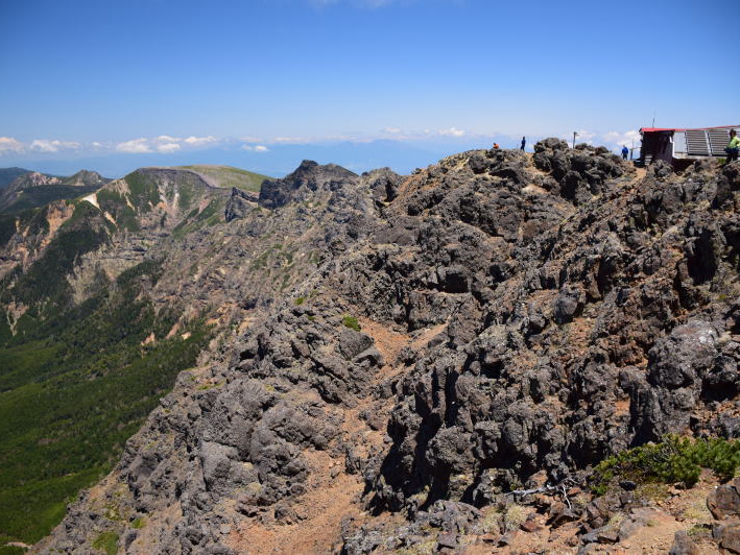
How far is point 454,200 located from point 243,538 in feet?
101

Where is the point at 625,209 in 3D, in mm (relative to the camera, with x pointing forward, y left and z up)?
(27969, -14015, 3746)

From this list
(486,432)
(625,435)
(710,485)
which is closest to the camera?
(710,485)

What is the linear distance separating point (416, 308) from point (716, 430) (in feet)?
87.7

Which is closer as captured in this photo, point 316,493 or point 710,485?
point 710,485

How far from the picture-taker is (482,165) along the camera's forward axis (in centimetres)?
4683

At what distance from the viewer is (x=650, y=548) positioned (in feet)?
44.5

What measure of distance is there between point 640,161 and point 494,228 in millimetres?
12581

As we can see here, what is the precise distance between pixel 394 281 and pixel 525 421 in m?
23.6

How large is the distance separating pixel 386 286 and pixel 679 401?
92.5 feet

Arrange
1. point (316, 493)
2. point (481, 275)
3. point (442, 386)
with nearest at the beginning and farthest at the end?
point (442, 386), point (316, 493), point (481, 275)

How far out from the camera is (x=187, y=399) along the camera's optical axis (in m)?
53.7

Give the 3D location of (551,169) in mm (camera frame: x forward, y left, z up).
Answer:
(44740, -15975, 9505)

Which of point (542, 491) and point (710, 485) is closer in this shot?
point (710, 485)

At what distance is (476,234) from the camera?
41.8m

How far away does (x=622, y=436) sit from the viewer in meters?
18.3

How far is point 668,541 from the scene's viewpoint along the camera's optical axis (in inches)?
534

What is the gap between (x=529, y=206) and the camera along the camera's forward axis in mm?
42678

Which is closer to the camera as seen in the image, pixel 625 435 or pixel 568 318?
pixel 625 435

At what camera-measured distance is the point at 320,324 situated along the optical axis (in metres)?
41.9

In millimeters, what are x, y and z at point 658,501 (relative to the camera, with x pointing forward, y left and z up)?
(15304, -8627, -6709)

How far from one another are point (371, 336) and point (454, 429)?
18856 mm

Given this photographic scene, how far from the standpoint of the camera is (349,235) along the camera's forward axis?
5677cm
